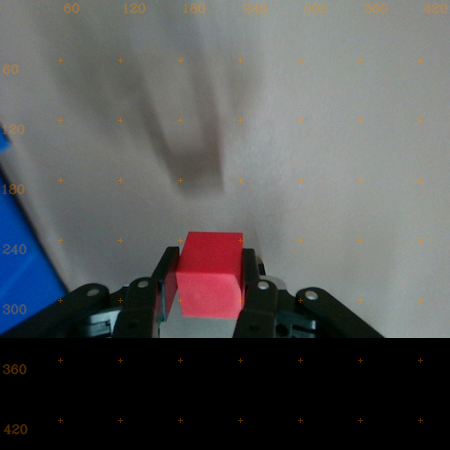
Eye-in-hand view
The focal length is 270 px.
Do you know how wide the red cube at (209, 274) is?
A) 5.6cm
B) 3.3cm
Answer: B)
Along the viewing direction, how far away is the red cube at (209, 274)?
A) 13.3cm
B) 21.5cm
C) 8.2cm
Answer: A)
